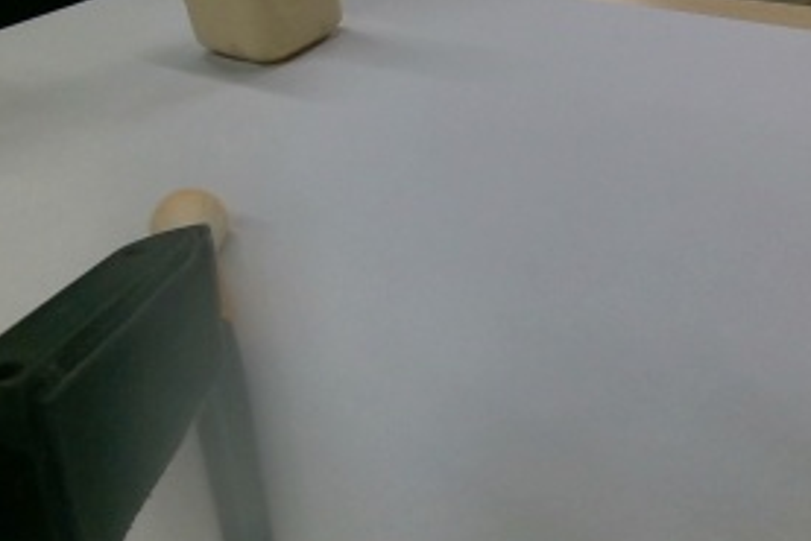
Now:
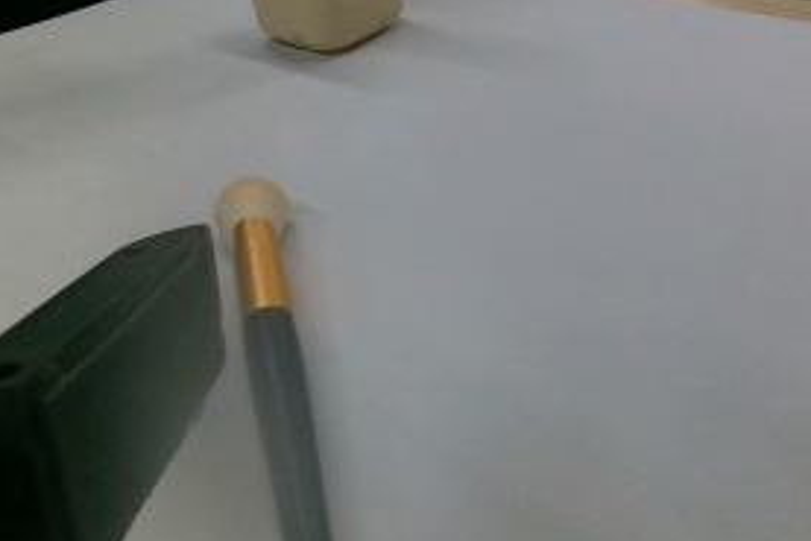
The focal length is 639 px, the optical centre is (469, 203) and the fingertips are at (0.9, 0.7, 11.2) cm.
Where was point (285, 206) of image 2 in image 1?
[224, 217]
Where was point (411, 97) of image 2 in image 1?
[352, 105]
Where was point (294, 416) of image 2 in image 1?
[239, 427]
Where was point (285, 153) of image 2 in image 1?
[225, 165]
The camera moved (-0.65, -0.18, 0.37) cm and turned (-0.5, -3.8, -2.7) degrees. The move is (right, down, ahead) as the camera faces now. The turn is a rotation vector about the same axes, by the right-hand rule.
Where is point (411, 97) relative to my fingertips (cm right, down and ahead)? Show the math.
In image 1: (352, 105)
Lens distortion: small
Without the rotation = (352, 105) rotated by (0.5, 3.8, 2.7) degrees = (400, 96)
Disparity in x = 400 - 411 = -11 px
Pixels from centre = 400 - 469 = -69 px
Depth = (focal length * move right - pixels from centre * move ahead) / disparity = (639 * (-0.65) - (-69) * 0.37) / (-11) = (-415.35 - (-25.53)) / (-11) = -389.82 / (-11) = 35.4 cm
Right of the camera = (x - centre x) * depth / focal length = (411 - 469) * 35.4 / 639 = -3.2 cm
Down from the camera = (y - centre y) * depth / focal length = (97 - 203) * 35.4 / 639 = -5.9 cm
From the fingertips = (right, down, depth) - fingertips = (-3.2, -5.9, 35.4) - (0.9, 0.7, 11.2) = (-4.1, -6.6, 24.2) cm
Would closing now pinch that exact spot? no
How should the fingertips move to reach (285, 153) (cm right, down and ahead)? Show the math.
In image 1: (225, 165)
Lens distortion: small
Without the rotation = (225, 165) rotated by (0.5, 3.8, 2.7) degrees = (274, 150)
Disparity in x = 274 - 285 = -11 px
Pixels from centre = 274 - 469 = -195 px
Depth = (focal length * move right - pixels from centre * move ahead) / disparity = (639 * (-0.65) - (-195) * 0.37) / (-11) = (-415.35 - (-72.15)) / (-11) = -343.2 / (-11) = 31.2 cm
Right of the camera = (x - centre x) * depth / focal length = (285 - 469) * 31.2 / 639 = -9.0 cm
Down from the camera = (y - centre y) * depth / focal length = (153 - 203) * 31.2 / 639 = -2.4 cm
From the fingertips = (right, down, depth) - fingertips = (-9.0, -2.4, 31.2) - (0.9, 0.7, 11.2) = (-9.9, -3.1, 20.0) cm
Would closing now pinch that exact spot? no
